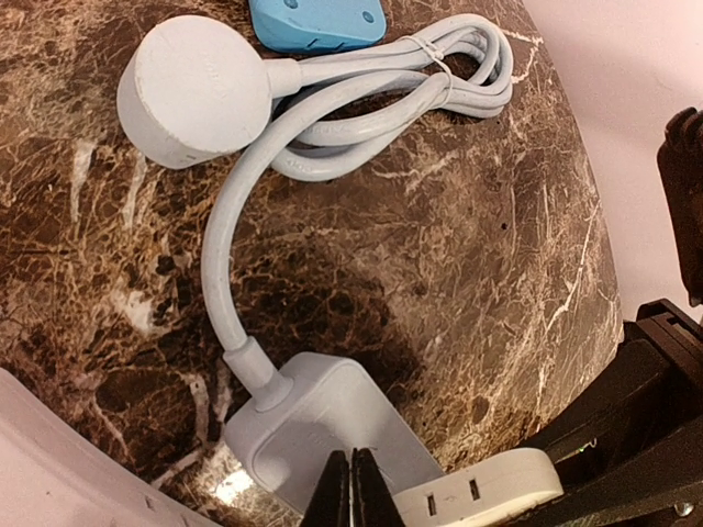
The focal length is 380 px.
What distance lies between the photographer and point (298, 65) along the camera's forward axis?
0.316 feet

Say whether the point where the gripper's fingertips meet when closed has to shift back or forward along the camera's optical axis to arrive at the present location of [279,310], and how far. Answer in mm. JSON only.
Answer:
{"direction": "forward", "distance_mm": 27}

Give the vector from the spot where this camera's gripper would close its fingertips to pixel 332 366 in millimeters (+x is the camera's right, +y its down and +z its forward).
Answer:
(-5, -26, 7)

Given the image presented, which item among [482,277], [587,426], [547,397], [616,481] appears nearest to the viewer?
[616,481]

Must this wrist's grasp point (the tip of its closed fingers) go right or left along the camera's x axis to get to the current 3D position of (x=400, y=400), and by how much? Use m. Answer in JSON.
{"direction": "right", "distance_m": 0.022}

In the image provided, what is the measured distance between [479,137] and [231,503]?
0.21 meters

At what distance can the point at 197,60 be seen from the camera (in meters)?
0.07

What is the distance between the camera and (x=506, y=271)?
0.20 meters

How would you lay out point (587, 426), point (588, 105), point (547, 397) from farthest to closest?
point (588, 105) → point (547, 397) → point (587, 426)

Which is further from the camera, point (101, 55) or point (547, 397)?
point (547, 397)

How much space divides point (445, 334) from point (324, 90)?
0.383ft

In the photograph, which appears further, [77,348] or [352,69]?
[352,69]

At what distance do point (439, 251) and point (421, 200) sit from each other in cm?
2.5

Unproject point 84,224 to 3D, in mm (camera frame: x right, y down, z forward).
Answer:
(-70, -11, 86)

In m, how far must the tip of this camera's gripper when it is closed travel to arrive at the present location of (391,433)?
0.02

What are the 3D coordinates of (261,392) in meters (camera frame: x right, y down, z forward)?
(-0.021, 0.034, 0.096)

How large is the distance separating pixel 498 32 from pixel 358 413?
0.21m

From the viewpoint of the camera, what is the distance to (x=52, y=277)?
0.08 metres

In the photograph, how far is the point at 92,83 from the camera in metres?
0.09

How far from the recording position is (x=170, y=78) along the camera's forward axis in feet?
0.22

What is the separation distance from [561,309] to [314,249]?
21.5cm

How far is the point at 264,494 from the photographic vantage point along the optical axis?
111 millimetres

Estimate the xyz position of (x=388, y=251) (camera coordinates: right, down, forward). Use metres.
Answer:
(0.018, -0.005, 0.147)

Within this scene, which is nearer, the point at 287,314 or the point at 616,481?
the point at 616,481

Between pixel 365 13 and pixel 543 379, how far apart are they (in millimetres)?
243

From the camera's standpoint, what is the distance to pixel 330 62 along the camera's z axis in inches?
4.36

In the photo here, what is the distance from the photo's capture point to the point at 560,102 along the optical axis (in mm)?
285
